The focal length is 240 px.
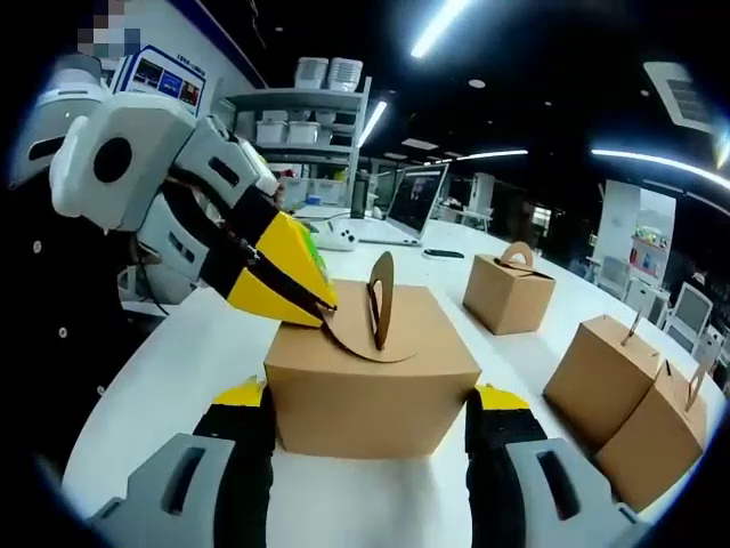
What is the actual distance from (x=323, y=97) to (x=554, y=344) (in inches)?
98.98

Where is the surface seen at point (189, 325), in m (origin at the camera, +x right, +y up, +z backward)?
(-0.198, -0.056, -0.207)

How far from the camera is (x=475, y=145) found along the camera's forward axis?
15.041 ft

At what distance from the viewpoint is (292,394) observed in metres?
0.09

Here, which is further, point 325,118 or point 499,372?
point 325,118

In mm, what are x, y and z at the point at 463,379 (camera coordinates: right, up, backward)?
(40, -45, -91)

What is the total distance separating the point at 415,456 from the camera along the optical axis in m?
0.12

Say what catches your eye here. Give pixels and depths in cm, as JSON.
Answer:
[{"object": "laptop", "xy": [415, 208], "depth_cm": 75.5}, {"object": "brown paper box", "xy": [371, 388], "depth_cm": 9.0}, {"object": "white table", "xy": [188, 343], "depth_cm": 18.3}]

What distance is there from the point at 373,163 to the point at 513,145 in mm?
3532

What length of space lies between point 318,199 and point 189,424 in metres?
2.15

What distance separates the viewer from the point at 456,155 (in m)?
5.21

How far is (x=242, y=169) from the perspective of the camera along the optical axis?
9.8 centimetres

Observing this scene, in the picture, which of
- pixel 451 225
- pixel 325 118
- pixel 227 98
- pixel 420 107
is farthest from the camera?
pixel 420 107

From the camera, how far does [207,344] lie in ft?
0.62

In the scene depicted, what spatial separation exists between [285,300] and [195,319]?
20.1 cm

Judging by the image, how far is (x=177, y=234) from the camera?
0.10 m

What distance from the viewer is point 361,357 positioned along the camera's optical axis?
0.306 feet

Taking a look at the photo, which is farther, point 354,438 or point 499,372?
point 499,372
